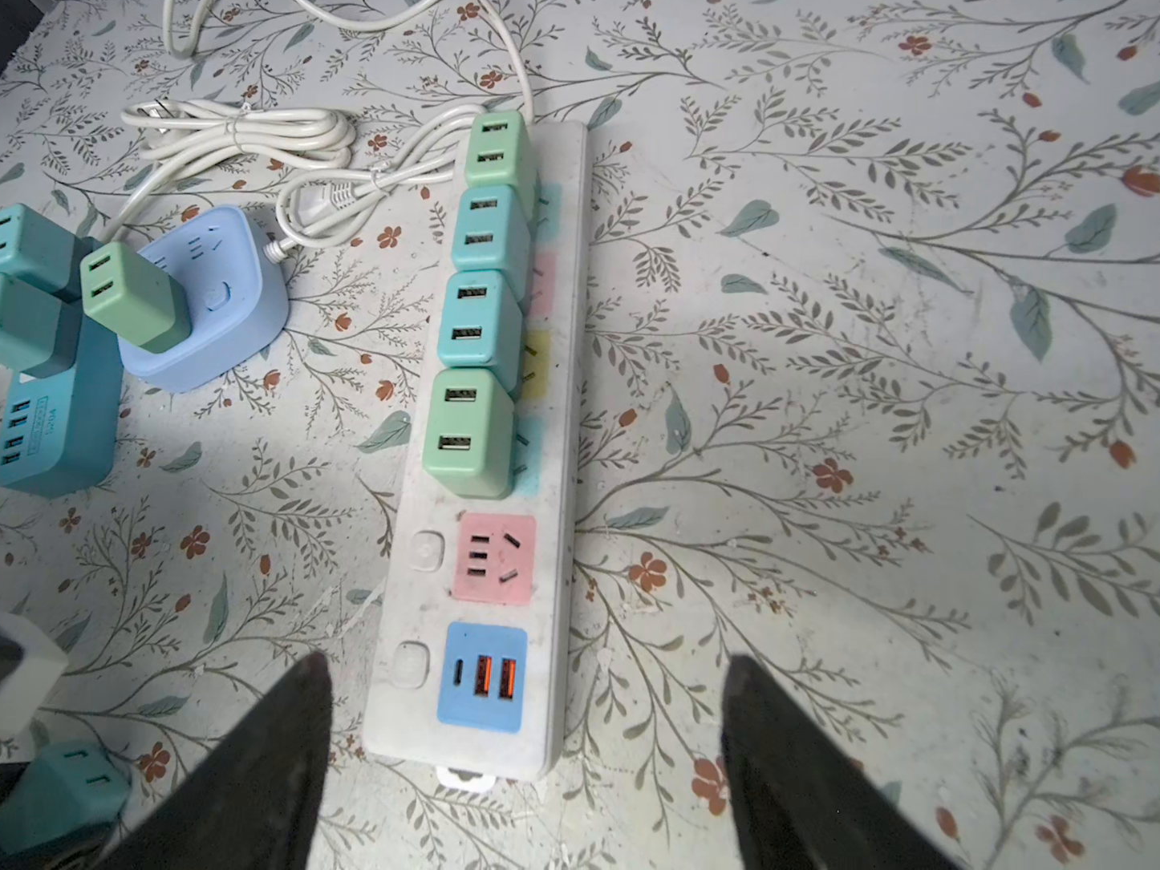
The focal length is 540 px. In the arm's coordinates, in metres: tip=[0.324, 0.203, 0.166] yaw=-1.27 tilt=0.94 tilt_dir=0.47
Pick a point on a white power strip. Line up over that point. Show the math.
White power strip: pixel (509, 751)
Going straight down, the gripper lands at: (601, 667)
Gap right in the image ≈ -0.033 m
Gap up in the image ≈ -0.025 m
Image right, in the arm's axes = (cos(yaw), sin(yaw)) = (cos(-1.27), sin(-1.27)) = (0.296, -0.955)
Image up, in the arm's axes = (-sin(yaw), cos(yaw)) = (0.955, 0.296)
Move = gap right · image right + gap up · image up = -0.033 · (0.296, -0.955) + (-0.025) · (0.955, 0.296) = (-0.034, 0.024) m
New position = tip + move = (0.324, 0.203) + (-0.034, 0.024) = (0.290, 0.227) m
Length of the move = √((-0.034)² + 0.024²) = 0.042 m
Lined up already (within 0.02 m)? 0.042 ≥ 0.02, so no
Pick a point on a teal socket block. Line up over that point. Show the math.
Teal socket block: pixel (18, 326)
Going straight down, the gripper lands at: (601, 667)
Gap right in the image ≈ -0.306 m
Gap up in the image ≈ 0.162 m
Image right, in the arm's axes = (cos(yaw), sin(yaw)) = (cos(-1.27), sin(-1.27)) = (0.296, -0.955)
Image up, in the arm's axes = (-sin(yaw), cos(yaw)) = (0.955, 0.296)
Move = gap right · image right + gap up · image up = -0.306 · (0.296, -0.955) + 0.162 · (0.955, 0.296) = (0.064, 0.340) m
New position = tip + move = (0.324, 0.203) + (0.064, 0.340) = (0.388, 0.543) m
Length of the move = √(0.064² + 0.340²) = 0.346 m
Lined up already (within 0.02 m)? 0.346 ≥ 0.02, so no
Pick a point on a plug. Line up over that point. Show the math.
Plug: pixel (135, 300)
Going straight down, the gripper lands at: (601, 667)
Gap right in the image ≈ -0.224 m
Gap up in the image ≈ 0.163 m
Image right, in the arm's axes = (cos(yaw), sin(yaw)) = (cos(-1.27), sin(-1.27)) = (0.296, -0.955)
Image up, in the arm's axes = (-sin(yaw), cos(yaw)) = (0.955, 0.296)
Move = gap right · image right + gap up · image up = -0.224 · (0.296, -0.955) + 0.163 · (0.955, 0.296) = (0.089, 0.262) m
New position = tip + move = (0.324, 0.203) + (0.089, 0.262) = (0.413, 0.465) m
Length of the move = √(0.089² + 0.262²) = 0.277 m
Lined up already (within 0.02 m)? 0.277 ≥ 0.02, so no
